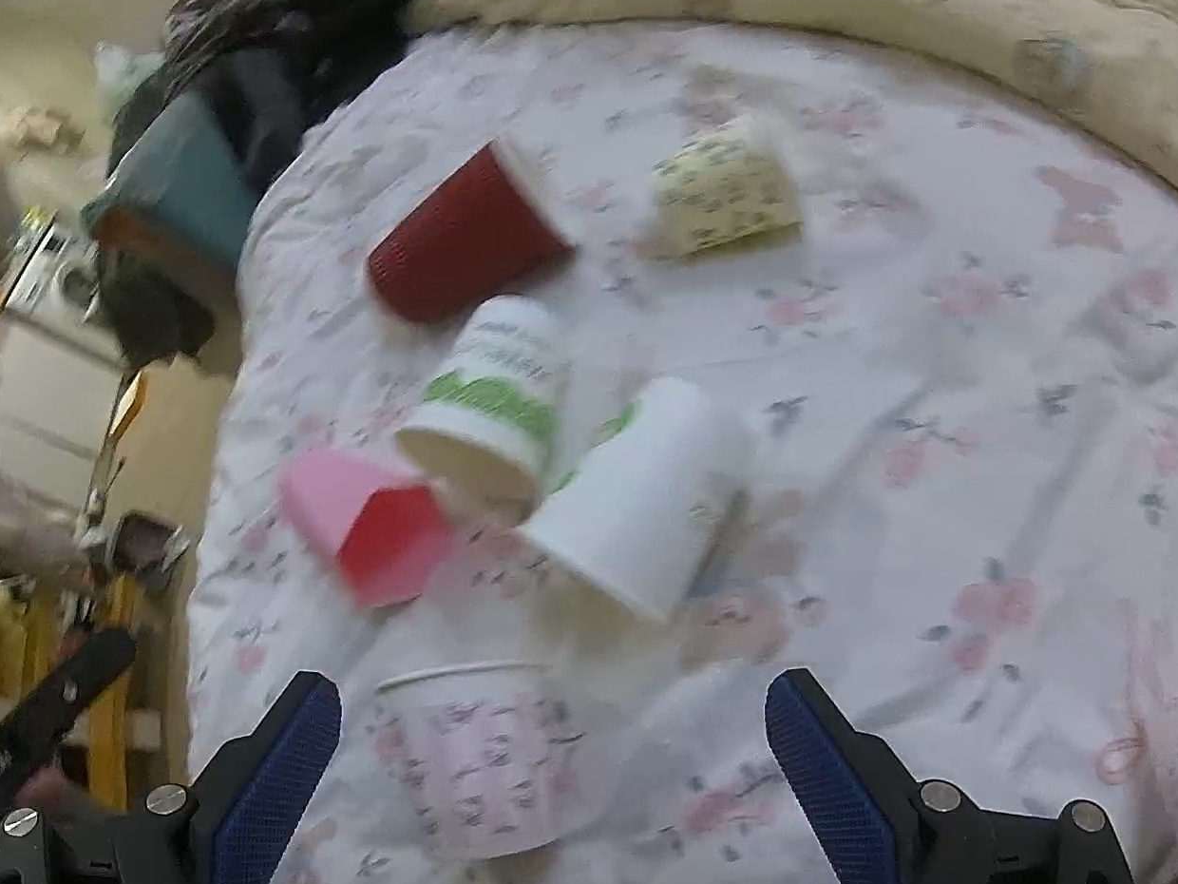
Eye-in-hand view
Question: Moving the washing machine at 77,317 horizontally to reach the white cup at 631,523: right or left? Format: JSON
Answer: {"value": "right"}

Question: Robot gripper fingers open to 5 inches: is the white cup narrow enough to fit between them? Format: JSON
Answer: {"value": true}

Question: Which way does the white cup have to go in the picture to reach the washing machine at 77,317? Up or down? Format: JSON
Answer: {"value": "up"}

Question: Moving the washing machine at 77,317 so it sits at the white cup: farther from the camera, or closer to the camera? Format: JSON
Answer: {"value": "closer"}

